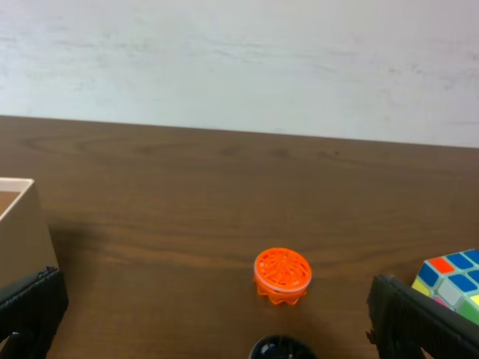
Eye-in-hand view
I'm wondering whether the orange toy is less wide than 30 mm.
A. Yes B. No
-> B. No
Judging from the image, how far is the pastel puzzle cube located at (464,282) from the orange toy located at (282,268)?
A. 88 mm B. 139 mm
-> B. 139 mm
